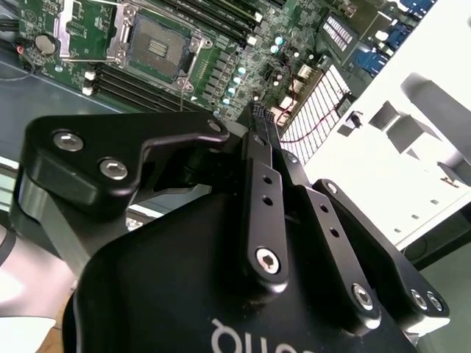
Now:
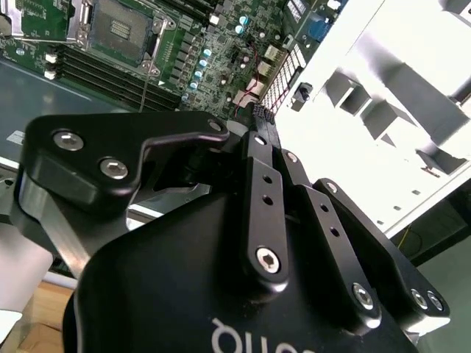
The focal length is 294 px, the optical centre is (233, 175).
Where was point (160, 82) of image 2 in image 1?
[192, 98]
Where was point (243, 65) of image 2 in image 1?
[276, 83]
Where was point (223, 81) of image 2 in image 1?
[256, 98]
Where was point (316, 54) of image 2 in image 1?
[370, 86]
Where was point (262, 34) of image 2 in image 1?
[296, 54]
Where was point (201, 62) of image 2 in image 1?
[235, 79]
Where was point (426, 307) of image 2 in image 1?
on the gripper
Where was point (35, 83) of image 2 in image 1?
[71, 98]
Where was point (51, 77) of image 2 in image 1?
[88, 93]
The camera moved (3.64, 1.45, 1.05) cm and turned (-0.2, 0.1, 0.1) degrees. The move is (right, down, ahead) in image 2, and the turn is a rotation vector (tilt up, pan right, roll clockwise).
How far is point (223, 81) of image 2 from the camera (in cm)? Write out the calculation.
Same point in image 1: (256, 98)
Lens distortion: small
Without the rotation = (256, 98) rotated by (0.2, -0.1, -0.1) degrees = (255, 97)
Disparity in x = 255 - 223 = 32 px
Pixels from centre = 255 - 233 = 22 px
Depth = (focal length · move right - pixels from centre · move ahead) / disparity = (294 · 3.64 - 22 · 1.05) / 32 = (1070.16 - 23.1) / 32 = 1047.06 / 32 = 32.7 cm
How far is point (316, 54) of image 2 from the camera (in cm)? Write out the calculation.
Same point in image 1: (370, 86)
Lens distortion: small
Without the rotation = (370, 86) rotated by (0.2, -0.1, -0.1) degrees = (369, 85)
Disparity in x = 369 - 316 = 53 px
Pixels from centre = 369 - 233 = 136 px
Depth = (focal length · move right - pixels from centre · move ahead) / disparity = (294 · 3.64 - 136 · 1.05) / 53 = (1070.16 - 142.8) / 53 = 927.36 / 53 = 17.5 cm
